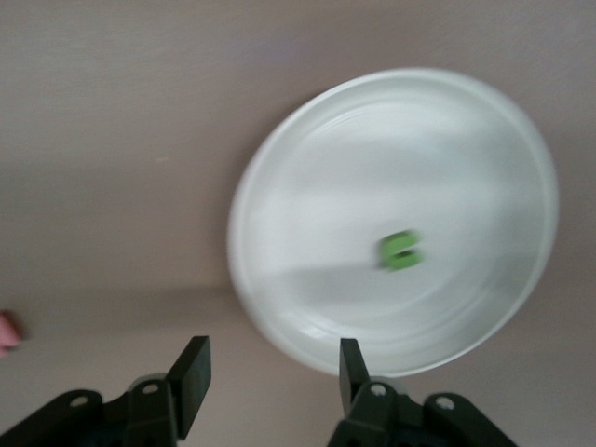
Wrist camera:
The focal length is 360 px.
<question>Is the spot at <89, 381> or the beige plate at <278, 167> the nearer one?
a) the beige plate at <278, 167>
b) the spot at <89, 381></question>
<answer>a</answer>
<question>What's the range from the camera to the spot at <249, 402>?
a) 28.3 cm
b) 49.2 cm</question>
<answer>a</answer>
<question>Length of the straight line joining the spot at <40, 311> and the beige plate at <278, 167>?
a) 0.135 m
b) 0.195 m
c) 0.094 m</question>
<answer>b</answer>
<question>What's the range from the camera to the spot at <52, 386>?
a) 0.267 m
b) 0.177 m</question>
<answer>a</answer>
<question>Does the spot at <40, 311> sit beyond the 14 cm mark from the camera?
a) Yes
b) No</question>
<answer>a</answer>
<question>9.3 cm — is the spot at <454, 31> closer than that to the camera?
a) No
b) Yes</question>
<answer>a</answer>
